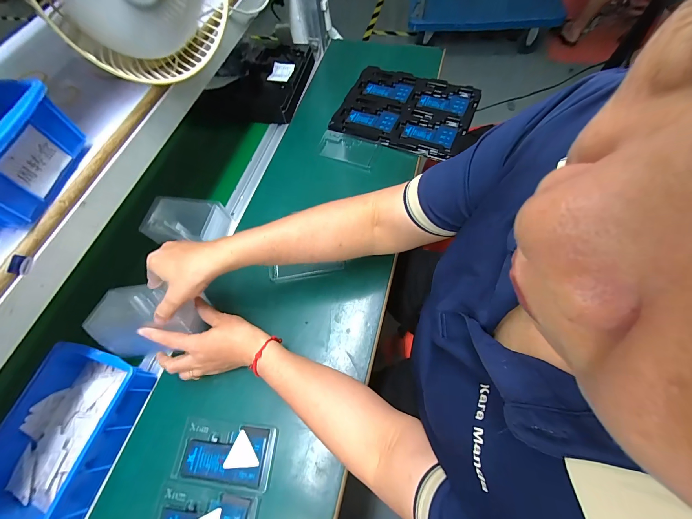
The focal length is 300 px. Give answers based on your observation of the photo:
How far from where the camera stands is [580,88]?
223 millimetres

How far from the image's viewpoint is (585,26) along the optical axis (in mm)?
1540

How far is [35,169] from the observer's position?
28.4 cm

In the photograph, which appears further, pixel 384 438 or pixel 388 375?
pixel 388 375

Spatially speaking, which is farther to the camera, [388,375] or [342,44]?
[342,44]

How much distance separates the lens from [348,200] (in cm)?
40.4

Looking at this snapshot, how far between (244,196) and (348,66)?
449mm

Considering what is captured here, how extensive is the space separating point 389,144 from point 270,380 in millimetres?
483

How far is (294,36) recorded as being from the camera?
0.736 metres

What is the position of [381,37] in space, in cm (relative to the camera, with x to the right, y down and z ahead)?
(23.1, -144.1, 192.5)

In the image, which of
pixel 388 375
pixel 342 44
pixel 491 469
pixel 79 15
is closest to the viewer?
pixel 491 469

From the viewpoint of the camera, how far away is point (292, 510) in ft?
1.179

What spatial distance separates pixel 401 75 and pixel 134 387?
2.490 feet

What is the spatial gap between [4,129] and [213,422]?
0.382 meters

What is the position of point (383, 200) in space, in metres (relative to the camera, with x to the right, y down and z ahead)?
(0.048, -0.076, 0.380)

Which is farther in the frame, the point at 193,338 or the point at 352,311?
the point at 352,311

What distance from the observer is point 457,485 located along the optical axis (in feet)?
0.781

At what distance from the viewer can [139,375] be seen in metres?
0.407

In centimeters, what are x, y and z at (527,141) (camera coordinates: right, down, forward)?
(14.2, -9.2, 23.1)

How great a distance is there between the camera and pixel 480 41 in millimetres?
1630

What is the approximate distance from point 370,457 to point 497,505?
0.544 feet

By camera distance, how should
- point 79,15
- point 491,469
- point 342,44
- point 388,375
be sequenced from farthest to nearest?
1. point 342,44
2. point 388,375
3. point 79,15
4. point 491,469

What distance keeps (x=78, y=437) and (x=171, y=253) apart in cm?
27.5
